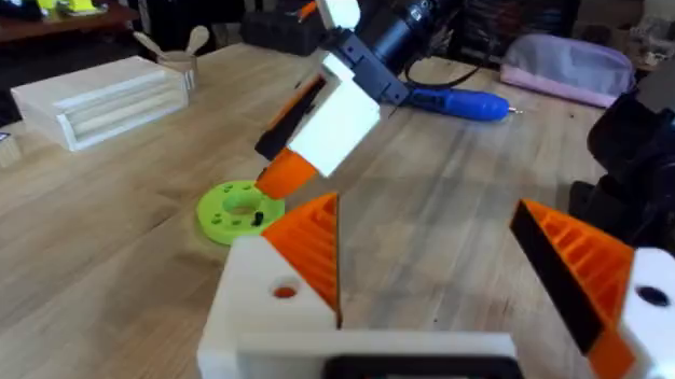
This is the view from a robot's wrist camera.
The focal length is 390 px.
Question: what depth is the surface at column 80, row 48 at
Answer: 300.8 cm.

Question: I want to know how far the surface at column 368, row 229 is from the camera.
Answer: 42.7 cm.

Question: Estimate the camera's range to the surface at column 615, row 197.
Answer: 39.5 cm.

Question: I'd like the distance from the camera to the surface at column 464, row 129.
Answer: 63.5 cm.

Question: Between the surface at column 434, row 115 and the surface at column 160, row 299, which is further from where the shot was taken?
Answer: The surface at column 434, row 115.

